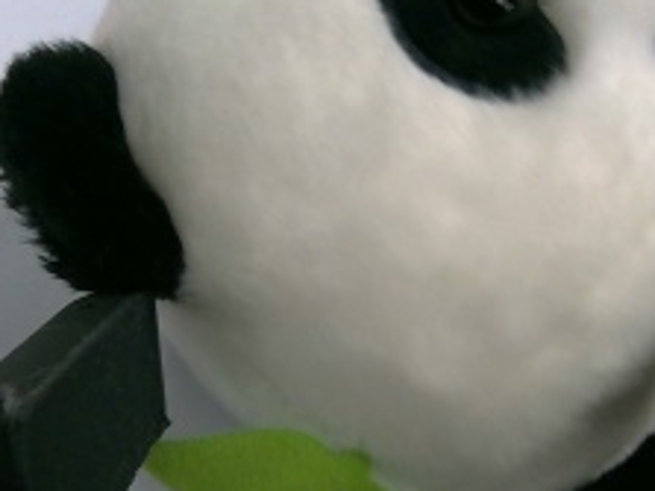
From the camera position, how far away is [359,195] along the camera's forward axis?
2.99 inches

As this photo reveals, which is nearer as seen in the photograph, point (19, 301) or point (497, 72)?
point (497, 72)

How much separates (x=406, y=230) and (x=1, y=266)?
4.39 inches

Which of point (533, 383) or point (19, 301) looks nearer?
point (533, 383)

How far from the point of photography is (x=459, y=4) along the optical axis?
0.08m

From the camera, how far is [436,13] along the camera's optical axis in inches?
3.27

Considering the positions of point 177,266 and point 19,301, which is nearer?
point 177,266

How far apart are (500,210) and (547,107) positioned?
0.02 meters

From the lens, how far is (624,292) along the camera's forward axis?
0.259ft

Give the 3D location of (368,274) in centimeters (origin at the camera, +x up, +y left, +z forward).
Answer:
(-0.4, -0.5, 7.8)

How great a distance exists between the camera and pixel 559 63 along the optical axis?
0.08 meters

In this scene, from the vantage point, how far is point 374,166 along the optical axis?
0.252 ft

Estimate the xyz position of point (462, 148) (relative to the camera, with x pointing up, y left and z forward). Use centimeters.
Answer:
(1.2, -1.7, 8.0)

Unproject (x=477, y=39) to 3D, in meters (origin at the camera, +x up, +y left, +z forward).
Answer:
(0.027, -0.020, 0.083)

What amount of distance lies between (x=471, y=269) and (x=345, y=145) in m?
0.02

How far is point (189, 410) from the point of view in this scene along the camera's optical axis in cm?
14.8

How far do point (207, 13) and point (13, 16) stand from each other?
12.8cm

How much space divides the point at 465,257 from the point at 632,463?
0.142 feet

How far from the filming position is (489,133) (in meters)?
0.08

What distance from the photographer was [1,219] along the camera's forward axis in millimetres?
154
